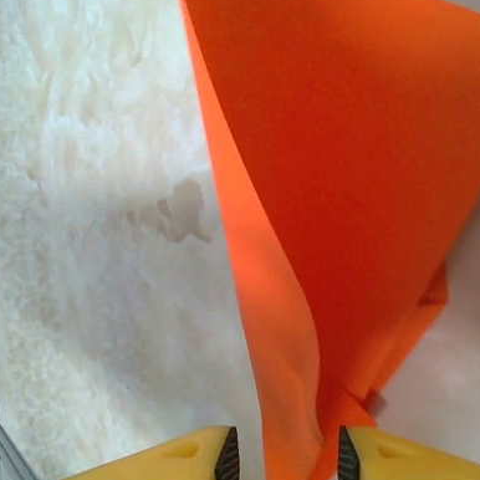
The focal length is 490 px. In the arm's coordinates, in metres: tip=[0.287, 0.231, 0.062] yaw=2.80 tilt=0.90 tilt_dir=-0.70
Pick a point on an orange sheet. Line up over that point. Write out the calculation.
Orange sheet: at (412, 116)
Spot straight below the gripper: (441, 379)
Error right in the picture ≈ -0.004 m
Error up in the picture ≈ 0.065 m
Picture right, in the arm's axes = (cos(yaw), sin(yaw)) = (cos(2.80), sin(2.80)) = (-0.942, 0.335)
Picture up, in the arm's axes = (-sin(yaw), cos(yaw)) = (-0.335, -0.942)
Move = error right × picture right + error up × picture up = -0.004 × (-0.942, 0.335) + 0.065 × (-0.335, -0.942) = (-0.018, -0.063) m
Goal = tip + move = (0.287, 0.231) + (-0.018, -0.063) = (0.269, 0.168) m
Length of the move = √((-0.018)² + (-0.063)²) = 0.066 m
Lined up before the move (within 0.02 m)? 0.066 ≥ 0.02, so no
